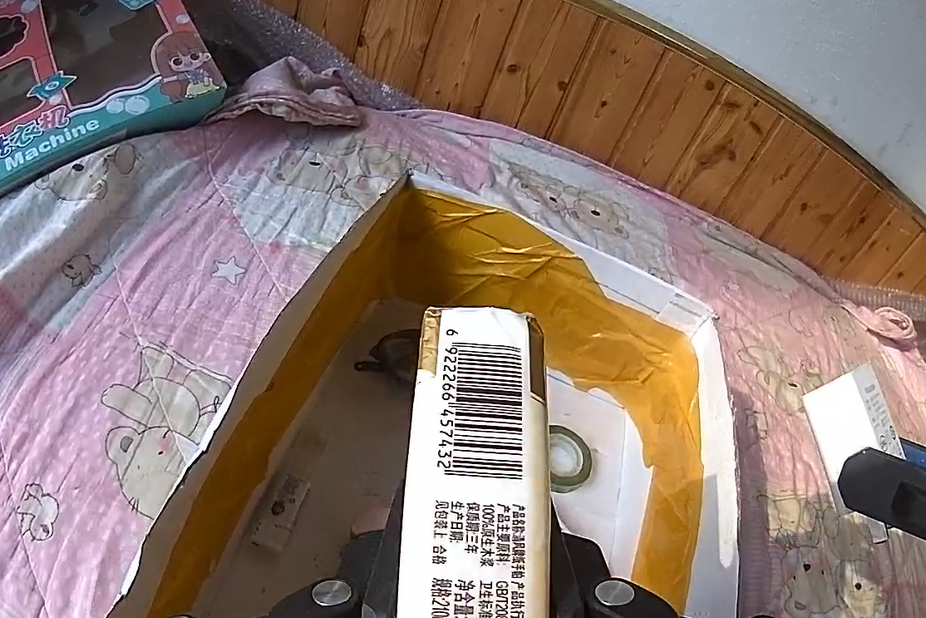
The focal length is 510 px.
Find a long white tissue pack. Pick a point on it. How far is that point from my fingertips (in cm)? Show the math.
Where the fingertips would meet: at (470, 496), depth ~ 13.1 cm
Long white tissue pack: at (473, 577), depth ~ 7.4 cm
Ahead = object depth - fingertip depth = 7.4 - 13.1 = -5.7 cm
Right of the fingertips ~ 0.1 cm
Down from the fingertips ~ -0.2 cm
Distance = sqrt(ahead**2 + right**2 + down**2) = sqrt((-5.7)**2 + 0.1**2 + (-0.2)**2) = 5.7 cm
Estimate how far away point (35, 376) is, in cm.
25.7
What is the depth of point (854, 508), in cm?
11.4
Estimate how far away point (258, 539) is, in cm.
24.8
